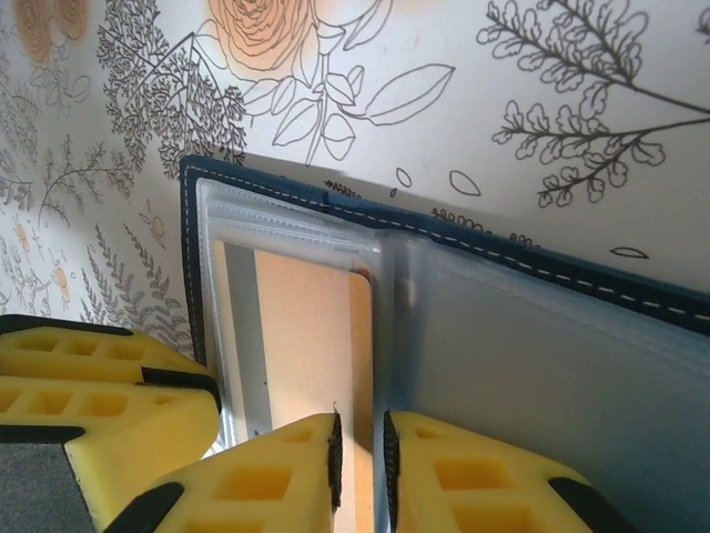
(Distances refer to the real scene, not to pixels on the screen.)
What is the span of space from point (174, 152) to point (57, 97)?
0.093 meters

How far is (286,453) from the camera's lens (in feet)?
0.234

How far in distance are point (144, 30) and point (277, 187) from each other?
75 millimetres

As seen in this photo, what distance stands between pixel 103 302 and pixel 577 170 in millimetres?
214

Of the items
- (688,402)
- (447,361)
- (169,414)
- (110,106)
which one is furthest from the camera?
(110,106)

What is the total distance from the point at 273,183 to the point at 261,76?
0.026 meters

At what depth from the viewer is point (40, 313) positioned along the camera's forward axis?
0.284m

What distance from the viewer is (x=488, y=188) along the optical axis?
0.078m

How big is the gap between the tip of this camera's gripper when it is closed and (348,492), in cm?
2.2

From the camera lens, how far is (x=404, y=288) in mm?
87

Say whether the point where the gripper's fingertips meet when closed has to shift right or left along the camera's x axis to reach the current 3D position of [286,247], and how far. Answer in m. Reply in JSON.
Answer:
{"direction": "left", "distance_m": 0.017}

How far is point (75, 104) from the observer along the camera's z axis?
175 mm

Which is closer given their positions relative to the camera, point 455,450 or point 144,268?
point 455,450

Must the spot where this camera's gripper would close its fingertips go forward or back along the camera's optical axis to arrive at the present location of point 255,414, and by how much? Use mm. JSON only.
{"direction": "forward", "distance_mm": 31}

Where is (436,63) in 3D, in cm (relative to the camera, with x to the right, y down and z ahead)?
(1.4, -3.7, 7.8)

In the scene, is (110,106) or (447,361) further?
(110,106)

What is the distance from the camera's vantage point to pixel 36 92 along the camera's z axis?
0.199m

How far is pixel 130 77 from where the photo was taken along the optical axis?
14.5cm

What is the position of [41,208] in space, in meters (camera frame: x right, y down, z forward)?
(-0.172, -0.031, 0.232)

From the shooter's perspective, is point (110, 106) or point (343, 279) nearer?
point (343, 279)

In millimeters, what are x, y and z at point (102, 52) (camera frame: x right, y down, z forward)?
(-91, -76, 152)

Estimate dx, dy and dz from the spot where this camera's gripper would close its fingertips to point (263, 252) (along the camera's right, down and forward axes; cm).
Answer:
(-2.4, -3.9, 1.0)

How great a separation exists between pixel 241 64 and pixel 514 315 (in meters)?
0.090

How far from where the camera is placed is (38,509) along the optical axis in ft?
0.306

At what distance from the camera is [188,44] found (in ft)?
0.397

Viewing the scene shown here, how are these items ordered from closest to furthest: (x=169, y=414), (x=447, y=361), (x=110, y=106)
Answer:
(x=447, y=361) → (x=169, y=414) → (x=110, y=106)

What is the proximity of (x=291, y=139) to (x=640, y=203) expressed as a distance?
74mm
